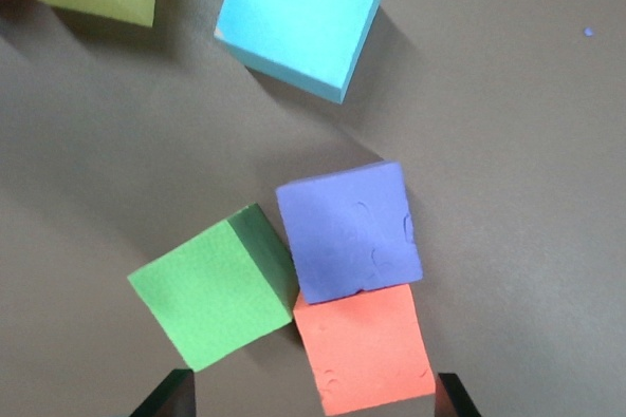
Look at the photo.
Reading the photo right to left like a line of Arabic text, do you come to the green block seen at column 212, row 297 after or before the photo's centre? After
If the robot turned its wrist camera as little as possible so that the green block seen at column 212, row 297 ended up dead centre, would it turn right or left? Left
